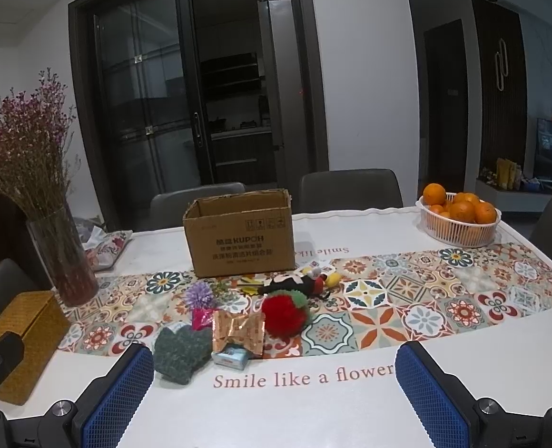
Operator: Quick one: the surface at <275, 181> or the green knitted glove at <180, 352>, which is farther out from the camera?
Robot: the surface at <275, 181>
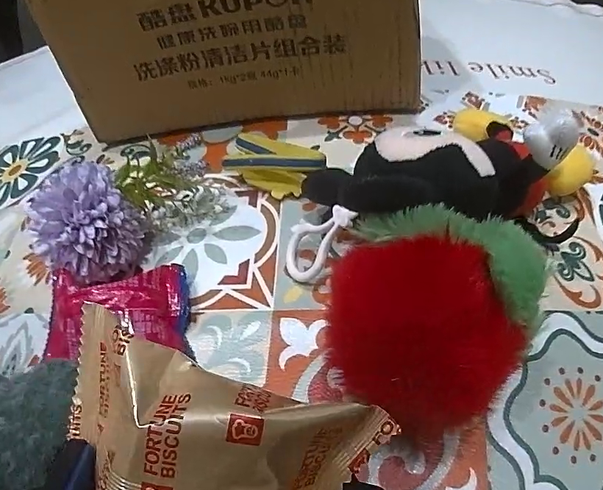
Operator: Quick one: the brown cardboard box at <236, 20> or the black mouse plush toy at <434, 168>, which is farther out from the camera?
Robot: the brown cardboard box
